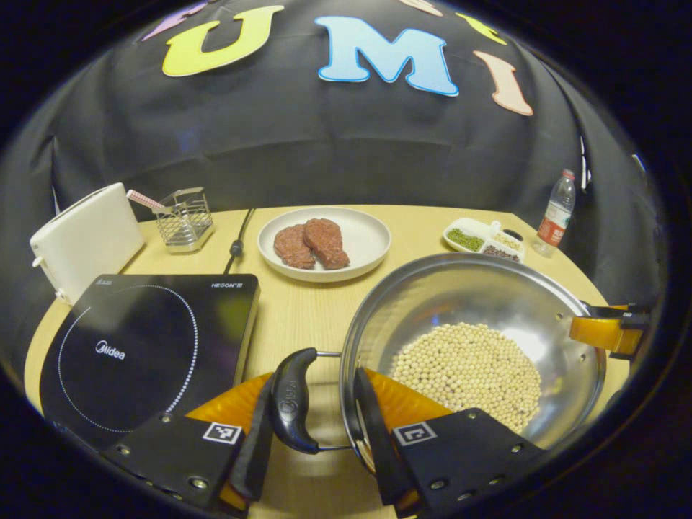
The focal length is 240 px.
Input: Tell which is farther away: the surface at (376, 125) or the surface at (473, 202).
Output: The surface at (473, 202)
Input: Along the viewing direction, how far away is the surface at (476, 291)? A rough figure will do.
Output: Roughly 24 cm
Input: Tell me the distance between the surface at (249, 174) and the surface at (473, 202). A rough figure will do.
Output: Roughly 66 cm
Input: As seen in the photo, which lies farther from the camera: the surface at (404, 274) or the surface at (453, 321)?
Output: The surface at (453, 321)
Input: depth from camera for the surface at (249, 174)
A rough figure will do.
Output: Roughly 51 cm
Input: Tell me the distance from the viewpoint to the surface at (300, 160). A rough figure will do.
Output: Roughly 52 cm
